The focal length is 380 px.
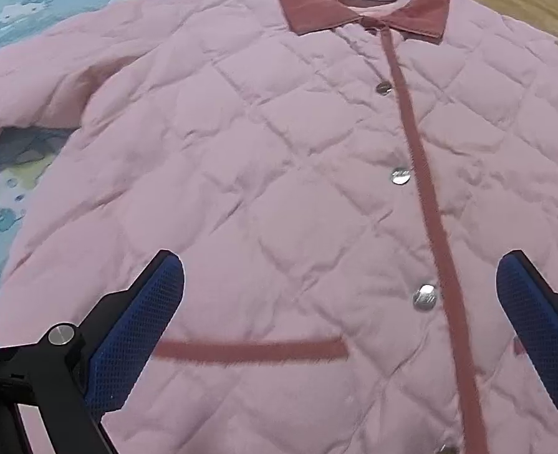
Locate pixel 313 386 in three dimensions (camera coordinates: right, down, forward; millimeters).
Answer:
(15, 82, 184)

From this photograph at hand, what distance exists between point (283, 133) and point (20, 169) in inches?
9.36

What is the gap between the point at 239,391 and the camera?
0.18m

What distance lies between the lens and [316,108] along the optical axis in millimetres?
301

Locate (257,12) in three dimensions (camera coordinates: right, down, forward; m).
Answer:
(-0.028, -0.222, 0.359)

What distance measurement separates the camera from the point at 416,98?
30.6 cm

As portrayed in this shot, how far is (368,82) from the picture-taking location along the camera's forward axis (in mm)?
318

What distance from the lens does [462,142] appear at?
0.918 feet

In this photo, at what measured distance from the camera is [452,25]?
36.4 cm

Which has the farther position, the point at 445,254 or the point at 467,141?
the point at 467,141

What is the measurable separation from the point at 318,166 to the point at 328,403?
0.16 m

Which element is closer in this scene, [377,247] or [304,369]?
[304,369]

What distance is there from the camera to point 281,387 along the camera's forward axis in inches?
7.24

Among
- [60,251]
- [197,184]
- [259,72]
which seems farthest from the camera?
[259,72]

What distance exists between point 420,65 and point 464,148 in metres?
0.11

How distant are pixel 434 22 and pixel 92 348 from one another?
43.5 centimetres

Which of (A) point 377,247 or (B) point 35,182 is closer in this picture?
(A) point 377,247

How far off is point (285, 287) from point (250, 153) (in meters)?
0.11

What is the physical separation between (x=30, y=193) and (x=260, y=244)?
0.20 meters

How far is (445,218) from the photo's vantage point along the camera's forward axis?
9.58 inches

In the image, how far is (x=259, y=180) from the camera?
0.26m

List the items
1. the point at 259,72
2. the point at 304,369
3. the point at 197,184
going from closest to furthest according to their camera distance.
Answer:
the point at 304,369 < the point at 197,184 < the point at 259,72

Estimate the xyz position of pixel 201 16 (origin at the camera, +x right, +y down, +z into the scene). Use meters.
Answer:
(-0.088, -0.213, 0.351)
